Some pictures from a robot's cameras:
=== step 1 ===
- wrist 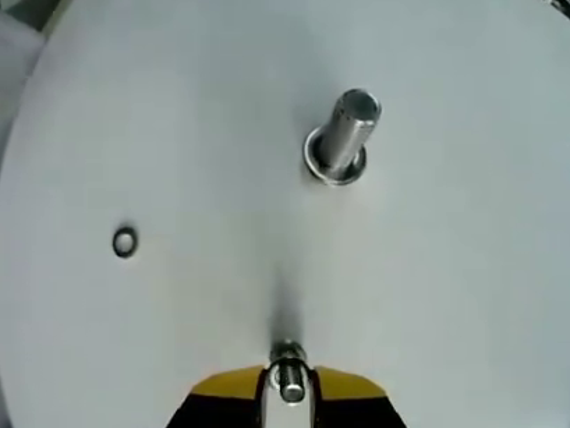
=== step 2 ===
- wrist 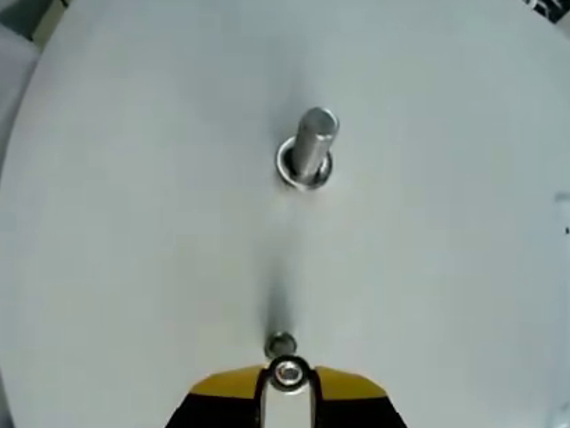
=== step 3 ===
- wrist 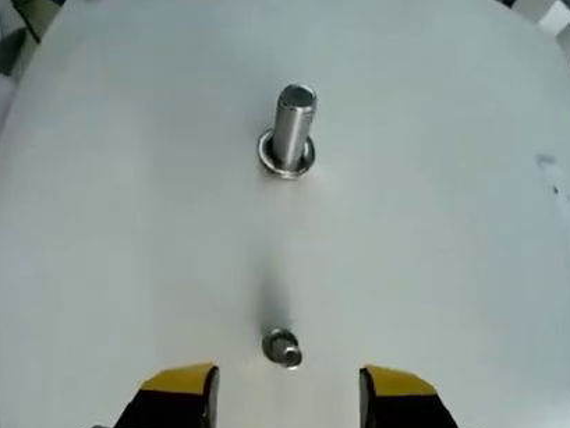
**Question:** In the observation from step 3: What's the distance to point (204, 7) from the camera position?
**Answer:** 266 millimetres

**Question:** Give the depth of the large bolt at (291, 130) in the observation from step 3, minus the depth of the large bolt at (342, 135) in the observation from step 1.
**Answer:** 25 millimetres

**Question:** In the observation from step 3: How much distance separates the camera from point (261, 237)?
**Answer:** 183 millimetres

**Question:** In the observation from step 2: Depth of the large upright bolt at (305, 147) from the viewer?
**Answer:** 152 millimetres

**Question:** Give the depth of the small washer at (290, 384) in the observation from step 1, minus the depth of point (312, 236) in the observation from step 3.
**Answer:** -78 millimetres

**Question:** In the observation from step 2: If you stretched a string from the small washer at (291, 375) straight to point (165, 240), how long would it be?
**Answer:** 121 millimetres

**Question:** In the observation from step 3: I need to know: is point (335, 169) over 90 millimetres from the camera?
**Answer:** yep

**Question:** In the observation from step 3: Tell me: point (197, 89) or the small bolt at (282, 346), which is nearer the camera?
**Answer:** the small bolt at (282, 346)

